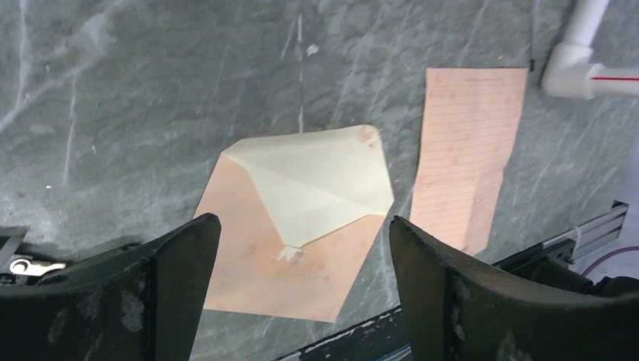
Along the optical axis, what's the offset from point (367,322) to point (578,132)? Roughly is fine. The gap is 10 cm.
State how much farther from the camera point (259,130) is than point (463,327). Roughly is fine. Roughly 15 cm.
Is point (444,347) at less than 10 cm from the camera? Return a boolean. True
